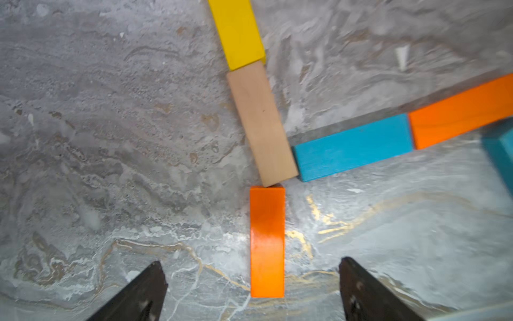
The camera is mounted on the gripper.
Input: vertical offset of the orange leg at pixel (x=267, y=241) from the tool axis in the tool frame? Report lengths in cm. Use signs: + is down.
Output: 3.1
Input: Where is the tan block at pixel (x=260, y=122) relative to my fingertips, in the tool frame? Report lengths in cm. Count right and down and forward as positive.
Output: (0.7, -5.2, 7.4)
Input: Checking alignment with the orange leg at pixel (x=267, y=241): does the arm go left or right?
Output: right
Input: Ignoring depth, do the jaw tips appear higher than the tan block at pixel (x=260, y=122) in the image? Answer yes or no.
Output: No
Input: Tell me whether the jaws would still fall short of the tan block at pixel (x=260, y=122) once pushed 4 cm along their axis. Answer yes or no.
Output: Yes
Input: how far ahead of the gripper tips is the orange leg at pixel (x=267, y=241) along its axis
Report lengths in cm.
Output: 4.2
